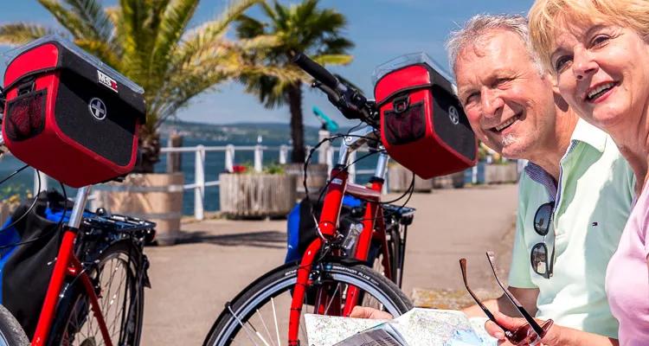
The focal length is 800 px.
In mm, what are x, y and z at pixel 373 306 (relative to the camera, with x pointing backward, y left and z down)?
(-2859, -175, 478)

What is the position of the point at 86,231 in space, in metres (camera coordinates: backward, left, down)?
(-3.16, 0.94, 0.23)

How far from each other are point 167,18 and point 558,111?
9.68 meters

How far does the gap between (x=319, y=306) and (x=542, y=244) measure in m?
0.93

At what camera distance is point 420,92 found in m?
2.88

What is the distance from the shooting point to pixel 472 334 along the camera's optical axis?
1959 mm

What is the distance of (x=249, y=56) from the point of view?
13.7 metres

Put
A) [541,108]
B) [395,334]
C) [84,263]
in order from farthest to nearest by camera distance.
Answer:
[84,263]
[541,108]
[395,334]

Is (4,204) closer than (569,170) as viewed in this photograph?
No

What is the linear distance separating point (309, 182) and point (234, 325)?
12755mm

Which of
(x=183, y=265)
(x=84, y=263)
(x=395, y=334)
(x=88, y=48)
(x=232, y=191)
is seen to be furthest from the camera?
(x=232, y=191)

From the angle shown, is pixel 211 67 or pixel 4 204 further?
pixel 211 67

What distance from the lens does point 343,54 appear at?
2342 centimetres

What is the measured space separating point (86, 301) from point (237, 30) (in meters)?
22.9

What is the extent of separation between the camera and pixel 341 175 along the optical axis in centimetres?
306

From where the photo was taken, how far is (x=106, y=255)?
3.25 metres

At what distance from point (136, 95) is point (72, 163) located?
0.35 meters

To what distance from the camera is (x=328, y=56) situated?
21828 millimetres

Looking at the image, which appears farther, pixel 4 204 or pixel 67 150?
pixel 4 204

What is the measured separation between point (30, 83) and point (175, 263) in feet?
18.7

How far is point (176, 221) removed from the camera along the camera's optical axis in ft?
31.6

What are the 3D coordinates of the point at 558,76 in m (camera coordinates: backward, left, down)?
(-1.70, -0.50, -0.20)

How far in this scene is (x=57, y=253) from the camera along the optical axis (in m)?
3.08
